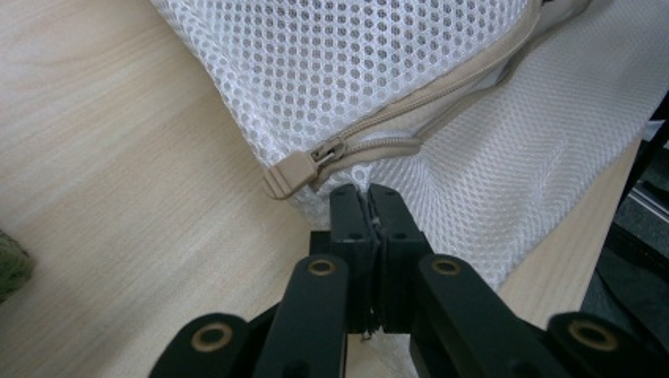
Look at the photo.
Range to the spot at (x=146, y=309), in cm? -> approximately 12.1 cm
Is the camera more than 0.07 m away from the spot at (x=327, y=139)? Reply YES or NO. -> YES
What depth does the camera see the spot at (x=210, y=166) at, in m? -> approximately 0.149 m
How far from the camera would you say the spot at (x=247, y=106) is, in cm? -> approximately 11.4 cm
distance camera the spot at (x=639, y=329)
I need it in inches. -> approximately 9.1 in
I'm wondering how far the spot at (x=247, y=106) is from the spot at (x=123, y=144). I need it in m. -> approximately 0.070 m
